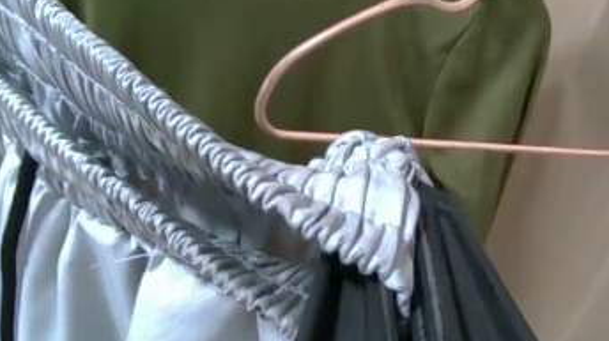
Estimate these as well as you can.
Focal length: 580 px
How far do you reckon point (593, 197) is from point (565, 257) in mm? Return JSON.
=> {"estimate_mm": 76}
How far do you reckon point (535, 283) is from point (549, 317) in mm? Return JSON.
=> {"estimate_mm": 44}
How far do you reckon point (604, 340) is from point (524, 258) in mm? Return JSON.
=> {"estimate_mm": 122}
For this image, determine the depth of point (524, 258). Give it in mm. Return JSON.
=> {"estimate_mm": 610}
Depth of point (535, 283) from the viewer in mm? Return JSON.
=> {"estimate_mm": 612}
If I'm looking through this camera, how far away is point (565, 257) in mm? Return JSON.
=> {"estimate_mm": 584}
